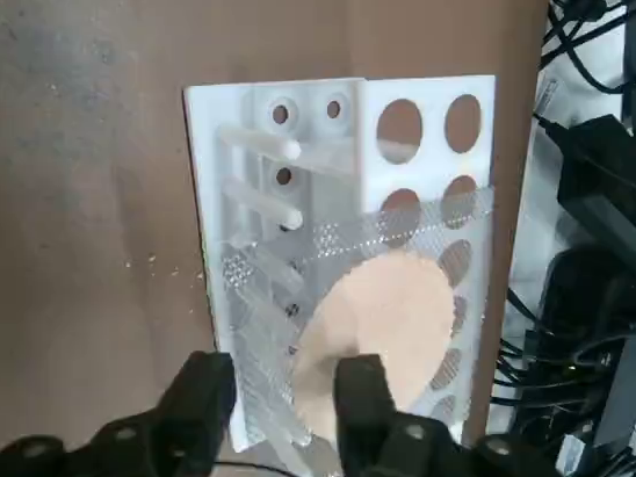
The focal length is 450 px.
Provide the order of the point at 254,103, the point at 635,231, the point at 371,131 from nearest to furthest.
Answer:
the point at 371,131, the point at 254,103, the point at 635,231

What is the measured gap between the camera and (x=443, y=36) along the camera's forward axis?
0.921 feet

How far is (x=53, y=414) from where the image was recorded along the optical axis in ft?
0.728

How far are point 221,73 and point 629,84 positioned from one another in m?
0.378

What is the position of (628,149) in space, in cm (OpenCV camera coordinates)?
(25.7, -7.4, 36.9)

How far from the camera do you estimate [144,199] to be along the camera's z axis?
214mm

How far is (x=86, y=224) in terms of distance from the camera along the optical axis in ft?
0.671

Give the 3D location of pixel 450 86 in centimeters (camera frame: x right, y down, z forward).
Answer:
(5.0, -5.7, 16.8)

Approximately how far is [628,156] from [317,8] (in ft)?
0.962

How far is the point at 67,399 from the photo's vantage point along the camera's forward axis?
223 mm

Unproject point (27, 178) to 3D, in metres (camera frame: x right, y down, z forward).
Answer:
(-0.122, -0.025, 0.187)

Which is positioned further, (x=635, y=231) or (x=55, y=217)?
(x=635, y=231)

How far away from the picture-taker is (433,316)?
19.4 centimetres

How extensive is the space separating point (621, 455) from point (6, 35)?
0.664 m

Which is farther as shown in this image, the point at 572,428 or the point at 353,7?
the point at 572,428

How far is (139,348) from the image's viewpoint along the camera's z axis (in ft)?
0.772

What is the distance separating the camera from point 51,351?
0.212 metres

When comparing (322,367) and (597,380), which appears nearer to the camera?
(322,367)

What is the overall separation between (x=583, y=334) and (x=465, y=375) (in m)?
0.253

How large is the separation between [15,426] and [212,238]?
12.9cm

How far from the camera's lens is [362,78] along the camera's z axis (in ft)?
0.846

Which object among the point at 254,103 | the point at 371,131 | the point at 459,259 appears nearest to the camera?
the point at 371,131

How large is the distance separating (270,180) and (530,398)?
0.357 meters
